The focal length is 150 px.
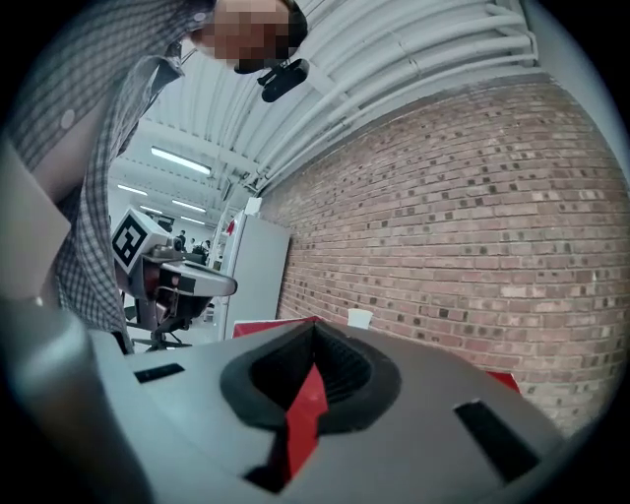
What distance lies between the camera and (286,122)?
154.4 cm

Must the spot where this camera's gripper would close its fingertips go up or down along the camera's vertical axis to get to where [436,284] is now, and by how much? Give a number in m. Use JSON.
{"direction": "down", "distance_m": 0.107}

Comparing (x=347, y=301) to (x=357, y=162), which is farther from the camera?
(x=357, y=162)

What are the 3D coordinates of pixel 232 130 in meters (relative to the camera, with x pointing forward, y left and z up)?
(1.677, 1.200, 1.785)

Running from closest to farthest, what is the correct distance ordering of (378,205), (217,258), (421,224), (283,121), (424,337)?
(424,337)
(421,224)
(378,205)
(283,121)
(217,258)

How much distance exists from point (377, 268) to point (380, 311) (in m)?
0.250

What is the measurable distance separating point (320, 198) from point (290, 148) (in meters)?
0.923

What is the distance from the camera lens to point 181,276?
15.4cm

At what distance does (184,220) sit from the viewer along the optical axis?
13.906ft

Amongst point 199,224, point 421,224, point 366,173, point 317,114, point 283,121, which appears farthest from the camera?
point 199,224

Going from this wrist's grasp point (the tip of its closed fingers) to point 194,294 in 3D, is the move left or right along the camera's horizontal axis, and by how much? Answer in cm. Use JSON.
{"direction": "left", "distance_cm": 15.2}

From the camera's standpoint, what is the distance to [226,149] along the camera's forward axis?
204.5cm

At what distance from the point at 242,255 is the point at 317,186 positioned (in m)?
1.012

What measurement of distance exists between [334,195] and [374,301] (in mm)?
931

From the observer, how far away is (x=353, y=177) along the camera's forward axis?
44.43 inches

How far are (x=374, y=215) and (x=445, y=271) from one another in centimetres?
53.8

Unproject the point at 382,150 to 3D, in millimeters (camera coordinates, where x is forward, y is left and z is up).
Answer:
(953, -522, 774)

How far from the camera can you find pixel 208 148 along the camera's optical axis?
1.899 meters

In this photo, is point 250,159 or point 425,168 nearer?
point 425,168

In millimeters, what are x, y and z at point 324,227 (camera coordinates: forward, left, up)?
(1274, -88, 202)

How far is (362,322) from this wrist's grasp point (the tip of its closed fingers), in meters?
0.388

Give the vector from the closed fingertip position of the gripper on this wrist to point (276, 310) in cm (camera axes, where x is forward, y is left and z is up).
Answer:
(134.7, 38.6, -56.1)

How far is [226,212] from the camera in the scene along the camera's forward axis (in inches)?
90.28

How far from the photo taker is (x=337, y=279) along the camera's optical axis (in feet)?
3.457

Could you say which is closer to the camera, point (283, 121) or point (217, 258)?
point (283, 121)

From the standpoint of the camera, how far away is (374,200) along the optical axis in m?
0.943

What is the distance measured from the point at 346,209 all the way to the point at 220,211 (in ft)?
15.622
